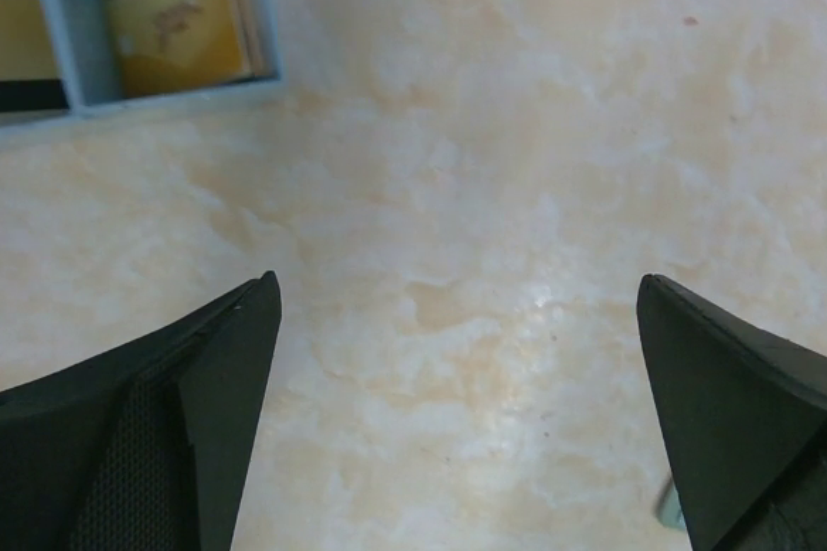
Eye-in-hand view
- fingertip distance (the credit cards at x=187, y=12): 16.8 centimeters.
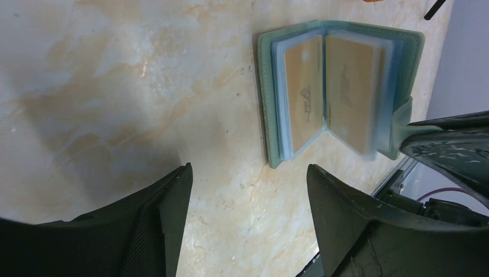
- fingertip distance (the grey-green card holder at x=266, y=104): 5.6 centimeters.
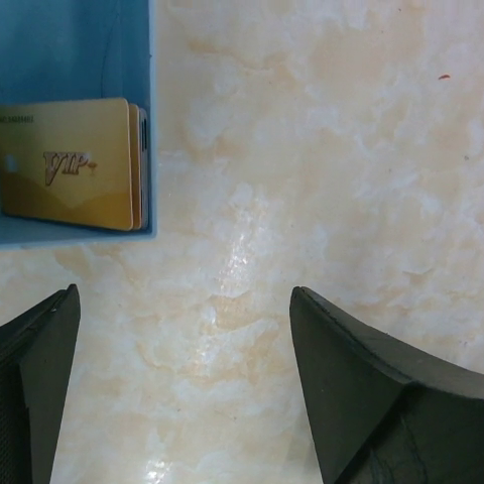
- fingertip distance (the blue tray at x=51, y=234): 7.8 centimeters.
